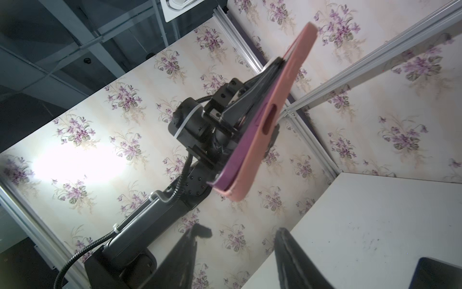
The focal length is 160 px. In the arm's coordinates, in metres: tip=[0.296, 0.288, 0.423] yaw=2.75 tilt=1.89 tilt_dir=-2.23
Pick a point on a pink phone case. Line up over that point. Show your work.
Pink phone case: pixel (262, 125)
Where the gripper would land: below the picture
Error right in the picture ≈ 0.053 m
Error up in the picture ≈ 0.013 m
Picture right, in the arm's axes = (cos(yaw), sin(yaw)) = (cos(2.75), sin(2.75)) = (-0.924, 0.382)
Picture up, in the arm's axes = (-sin(yaw), cos(yaw)) = (-0.382, -0.924)
Move = error right × picture right + error up × picture up = 0.053 × (-0.924, 0.382) + 0.013 × (-0.382, -0.924) = (-0.054, 0.008) m
Target = tip + move = (0.296, 0.288) + (-0.054, 0.008) = (0.242, 0.296) m
Distance to move = √((-0.054)² + 0.008²) = 0.055 m
Lined up already (within 0.02 m)? 0.055 ≥ 0.02, so no
